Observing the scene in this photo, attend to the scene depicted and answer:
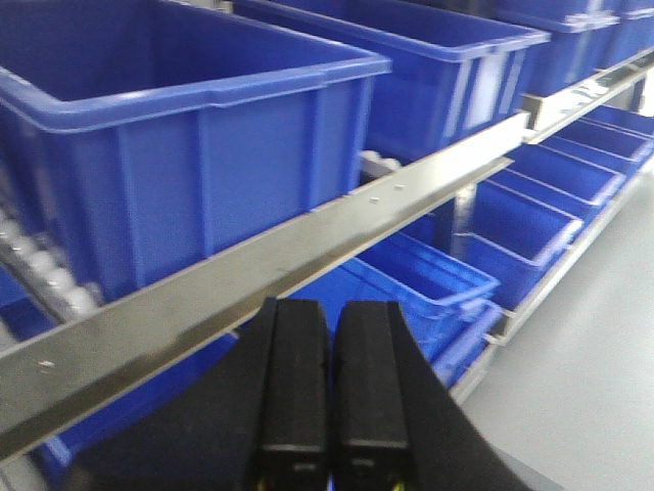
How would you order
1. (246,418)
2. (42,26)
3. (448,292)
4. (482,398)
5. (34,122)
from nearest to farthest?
(246,418) → (34,122) → (42,26) → (448,292) → (482,398)

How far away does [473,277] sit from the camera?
1.06 metres

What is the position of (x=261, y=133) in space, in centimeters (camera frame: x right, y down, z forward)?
(-4.9, -8.1, 46.0)

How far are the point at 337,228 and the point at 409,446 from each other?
21.14 inches

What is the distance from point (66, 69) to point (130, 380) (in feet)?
1.48

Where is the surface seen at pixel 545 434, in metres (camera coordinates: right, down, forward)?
(0.561, 0.518, 1.241)

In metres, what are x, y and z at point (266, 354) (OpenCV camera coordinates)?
(-0.009, 0.026, 0.098)

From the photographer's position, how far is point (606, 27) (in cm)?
118.2

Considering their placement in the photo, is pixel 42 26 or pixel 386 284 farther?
pixel 386 284

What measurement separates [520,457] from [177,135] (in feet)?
3.81

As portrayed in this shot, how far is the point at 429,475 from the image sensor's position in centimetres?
6.7

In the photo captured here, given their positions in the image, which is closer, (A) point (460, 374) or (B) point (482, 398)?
(A) point (460, 374)

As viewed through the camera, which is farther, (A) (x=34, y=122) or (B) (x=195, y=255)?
(B) (x=195, y=255)

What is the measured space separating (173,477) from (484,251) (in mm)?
1279

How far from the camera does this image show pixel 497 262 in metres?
1.25

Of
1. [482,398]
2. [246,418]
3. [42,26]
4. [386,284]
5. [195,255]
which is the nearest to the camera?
[246,418]

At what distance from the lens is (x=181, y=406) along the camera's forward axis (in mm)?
78

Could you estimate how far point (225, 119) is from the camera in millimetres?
420

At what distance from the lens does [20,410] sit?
1.214 ft

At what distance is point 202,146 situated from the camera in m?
0.41

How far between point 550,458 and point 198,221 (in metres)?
1.12

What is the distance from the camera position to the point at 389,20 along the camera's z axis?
1052 mm

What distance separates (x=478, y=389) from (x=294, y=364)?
1429 millimetres
